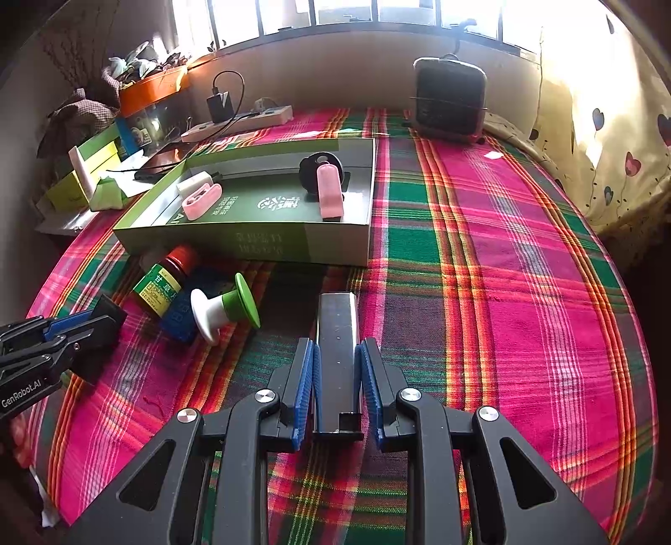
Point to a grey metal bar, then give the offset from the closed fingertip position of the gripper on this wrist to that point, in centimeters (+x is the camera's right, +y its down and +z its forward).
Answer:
(338, 335), offset (0.1, -1.2, -1.2)

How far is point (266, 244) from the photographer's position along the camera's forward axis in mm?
164

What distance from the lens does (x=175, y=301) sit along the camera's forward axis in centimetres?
14.4

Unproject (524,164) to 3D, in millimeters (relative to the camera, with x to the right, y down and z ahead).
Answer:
(291, -179, 283)

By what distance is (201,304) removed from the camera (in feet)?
0.406

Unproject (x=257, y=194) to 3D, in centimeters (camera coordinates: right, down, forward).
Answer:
(-7.6, -8.6, 23.8)

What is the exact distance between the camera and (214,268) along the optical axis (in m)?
0.179

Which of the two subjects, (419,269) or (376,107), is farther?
(376,107)

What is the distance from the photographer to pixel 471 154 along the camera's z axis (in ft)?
0.952

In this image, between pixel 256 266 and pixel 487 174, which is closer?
pixel 256 266

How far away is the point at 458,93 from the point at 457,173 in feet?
0.485

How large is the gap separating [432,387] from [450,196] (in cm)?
18.0

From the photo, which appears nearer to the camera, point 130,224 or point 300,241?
point 300,241

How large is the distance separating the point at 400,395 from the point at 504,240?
0.172m

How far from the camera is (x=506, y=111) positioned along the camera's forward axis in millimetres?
384

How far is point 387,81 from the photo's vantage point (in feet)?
1.411

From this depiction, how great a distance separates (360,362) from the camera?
0.108 metres

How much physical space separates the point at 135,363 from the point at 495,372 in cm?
22.2
